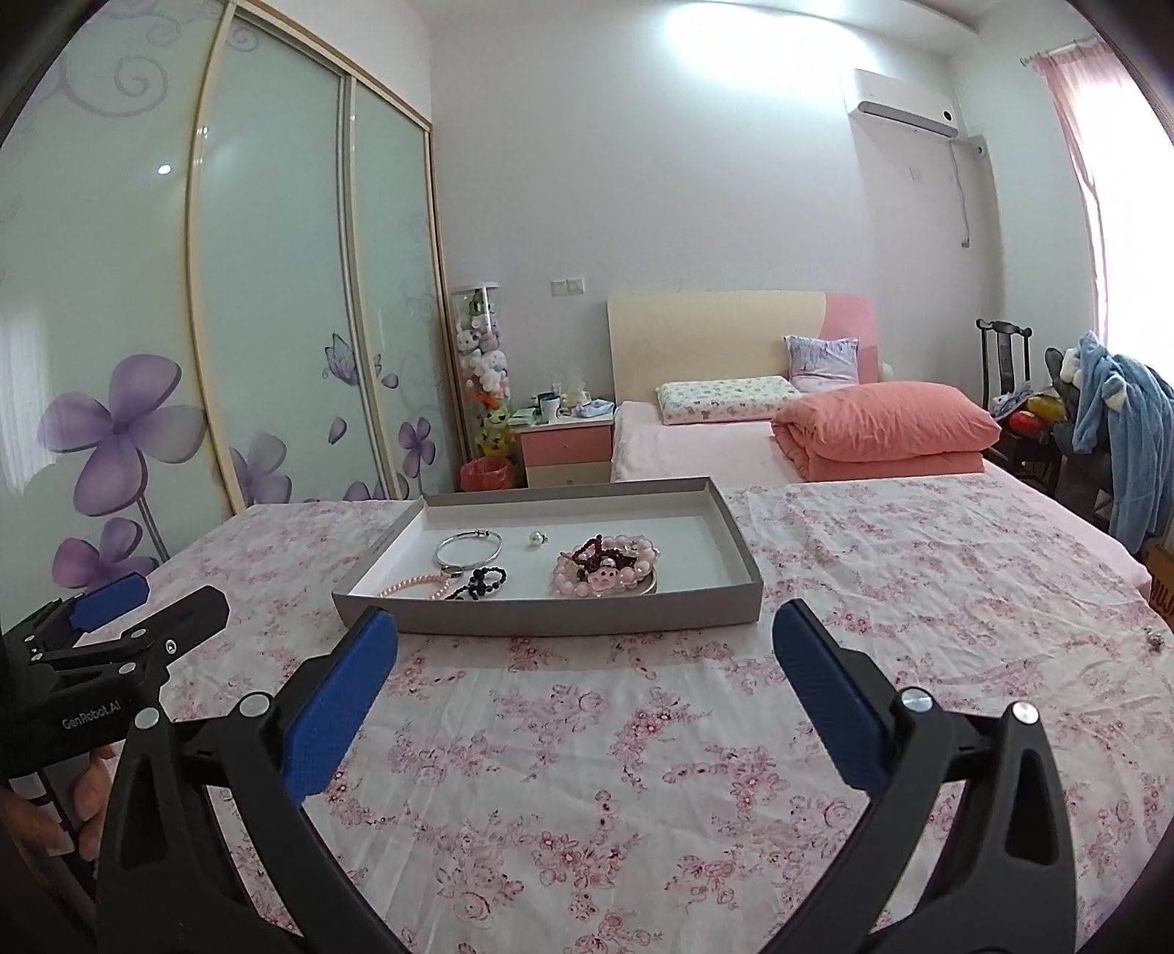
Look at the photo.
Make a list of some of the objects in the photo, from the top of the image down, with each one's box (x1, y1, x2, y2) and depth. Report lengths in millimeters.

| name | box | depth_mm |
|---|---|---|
| white purple pillow | [785, 335, 859, 393] | 2009 |
| white purple pillow | [657, 376, 801, 425] | 1847 |
| pink folded quilt | [773, 382, 1000, 481] | 1054 |
| pink nightstand | [512, 414, 613, 487] | 2147 |
| red trash bin | [460, 457, 514, 492] | 2154 |
| gray shallow box | [332, 478, 763, 636] | 353 |
| pink bead bracelet | [377, 572, 460, 600] | 376 |

